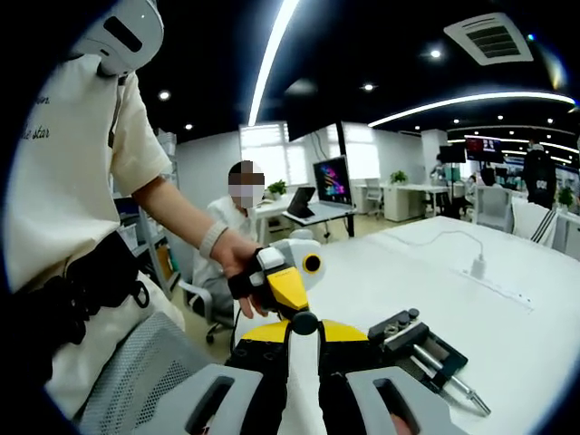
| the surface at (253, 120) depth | 3.75m. |
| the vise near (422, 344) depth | 0.20m. |
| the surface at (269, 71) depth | 1.78m. |
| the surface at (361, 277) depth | 0.49m. |
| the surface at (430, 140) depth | 3.98m. |
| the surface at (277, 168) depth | 4.42m. |
